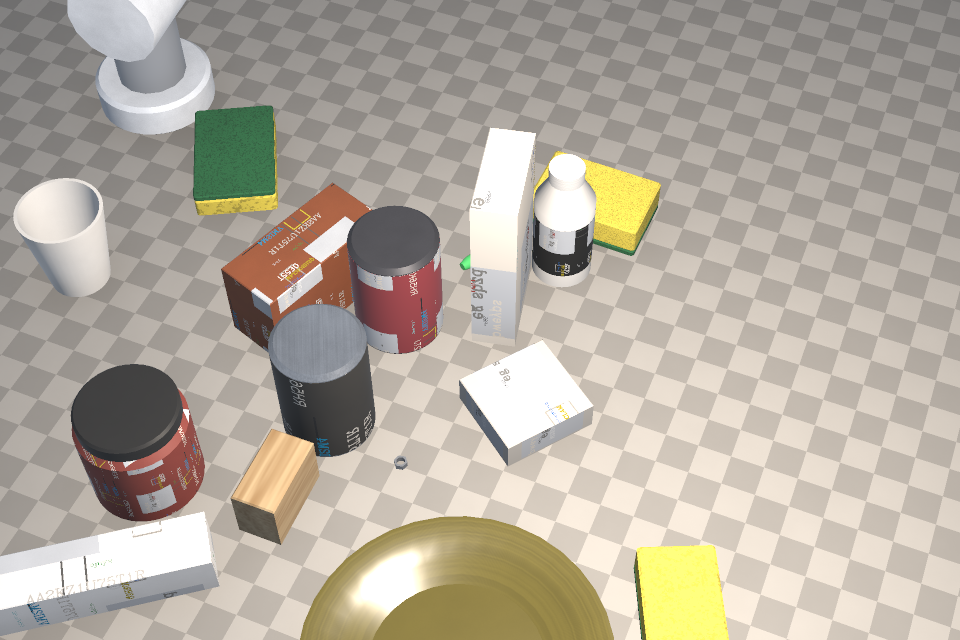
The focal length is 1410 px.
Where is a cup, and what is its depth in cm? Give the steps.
Pixel: (64, 219)
Edge pixels: (40, 184), (104, 284)
Apparent size = sqrt((104 - 40)^2 + (284 - 184)^2) = 119 px
True size ≈ 10.0 cm
Distance = focal length * true size / apparent size = 1410 * 10.0 / 119 = 118.5 cm
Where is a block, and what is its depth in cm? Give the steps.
Pixel: (275, 486)
Edge pixels: (249, 532), (301, 439)
Apparent size = sqrt((301 - 249)^2 + (532 - 439)^2) = 107 px
True size ≈ 8.1 cm
Distance = focal length * true size / apparent size = 1410 * 8.1 / 107 = 106.7 cm
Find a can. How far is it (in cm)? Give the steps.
Pixel: (396, 278)
Edge pixels: (392, 206), (398, 353)
Apparent size = sqrt((398 - 392)^2 + (353 - 206)^2) = 147 px
True size ≈ 12.5 cm
Distance = focal length * true size / apparent size = 1410 * 12.5 / 147 = 119.9 cm
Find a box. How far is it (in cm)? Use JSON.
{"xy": [294, 265], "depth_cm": 114.3}
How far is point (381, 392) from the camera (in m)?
1.161
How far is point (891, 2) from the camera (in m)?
1.458
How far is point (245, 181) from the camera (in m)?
1.272
